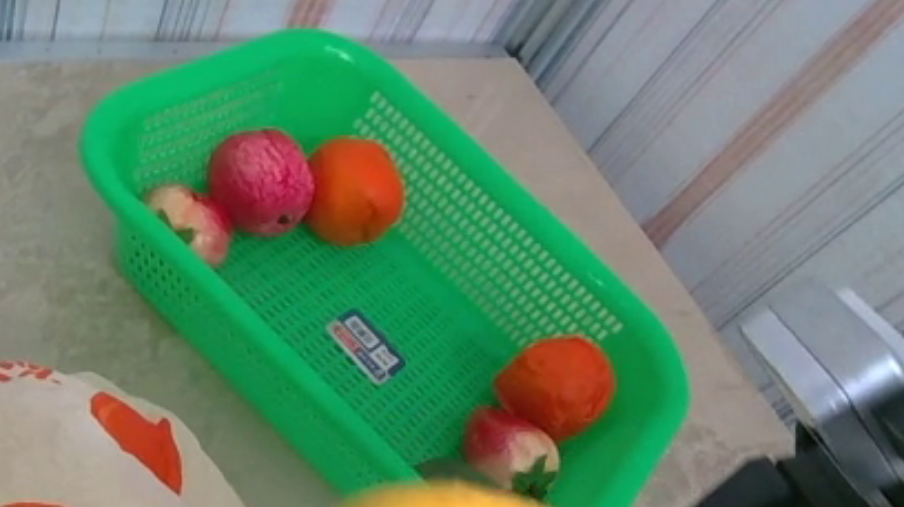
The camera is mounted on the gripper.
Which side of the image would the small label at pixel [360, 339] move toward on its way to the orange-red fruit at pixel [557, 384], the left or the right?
right
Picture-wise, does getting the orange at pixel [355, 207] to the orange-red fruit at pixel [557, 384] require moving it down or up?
down
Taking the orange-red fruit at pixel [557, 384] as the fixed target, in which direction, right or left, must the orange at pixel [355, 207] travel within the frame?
right
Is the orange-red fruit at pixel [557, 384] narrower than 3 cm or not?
no
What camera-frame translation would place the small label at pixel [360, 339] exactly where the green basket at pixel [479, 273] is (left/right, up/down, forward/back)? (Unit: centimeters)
8.8 cm right, 5.1 cm up, 4.7 cm forward
